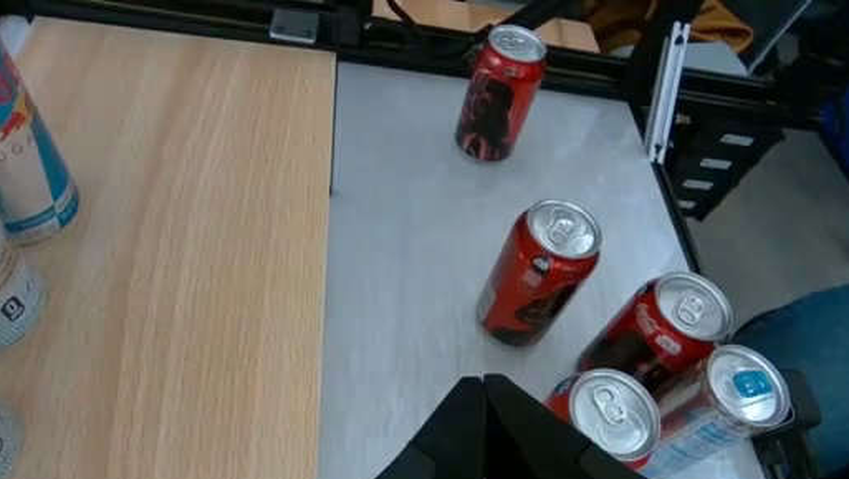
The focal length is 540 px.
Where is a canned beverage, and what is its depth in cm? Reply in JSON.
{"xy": [548, 257], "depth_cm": 36.0}
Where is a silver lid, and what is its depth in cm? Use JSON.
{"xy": [563, 226], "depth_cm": 37.3}
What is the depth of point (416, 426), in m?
0.40
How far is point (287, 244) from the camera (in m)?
0.29
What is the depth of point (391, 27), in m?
0.64
